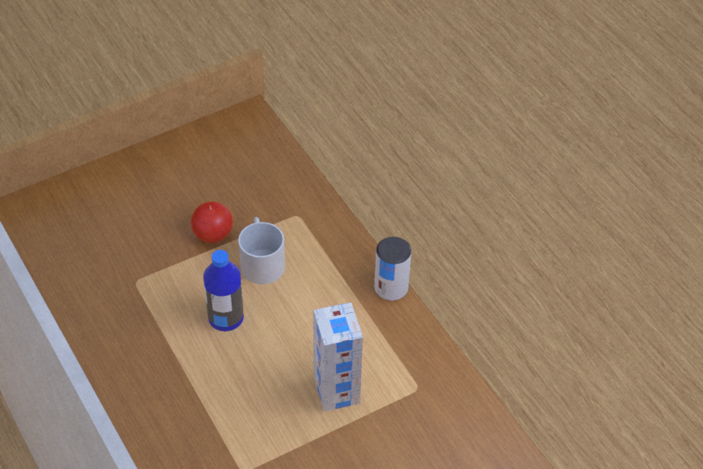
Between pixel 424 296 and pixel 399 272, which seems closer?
pixel 399 272

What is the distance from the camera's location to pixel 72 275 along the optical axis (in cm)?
249.6

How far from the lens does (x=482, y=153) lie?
12.006 feet

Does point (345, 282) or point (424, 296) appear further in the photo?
point (424, 296)

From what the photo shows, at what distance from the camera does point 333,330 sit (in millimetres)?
2166

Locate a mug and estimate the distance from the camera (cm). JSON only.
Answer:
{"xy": [261, 252], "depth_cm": 253.6}

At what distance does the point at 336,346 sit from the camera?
7.089 ft

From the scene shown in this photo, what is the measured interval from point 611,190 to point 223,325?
5.081 feet

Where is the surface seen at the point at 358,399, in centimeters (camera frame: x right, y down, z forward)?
(1.3, 29.8, 230.8)

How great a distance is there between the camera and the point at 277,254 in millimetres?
2443

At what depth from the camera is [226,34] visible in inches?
156.05

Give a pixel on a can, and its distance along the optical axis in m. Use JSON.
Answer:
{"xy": [392, 268], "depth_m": 2.390}

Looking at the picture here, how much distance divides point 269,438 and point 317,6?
2.090 metres

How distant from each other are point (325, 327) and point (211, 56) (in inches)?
74.95

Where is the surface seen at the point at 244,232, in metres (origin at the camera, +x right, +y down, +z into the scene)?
(-0.206, -0.004, 2.475)

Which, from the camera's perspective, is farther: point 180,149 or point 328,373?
point 180,149

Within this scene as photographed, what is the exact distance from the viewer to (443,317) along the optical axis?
3.287 metres

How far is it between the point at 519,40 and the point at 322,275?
1713 millimetres

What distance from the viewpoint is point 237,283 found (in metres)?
2.332
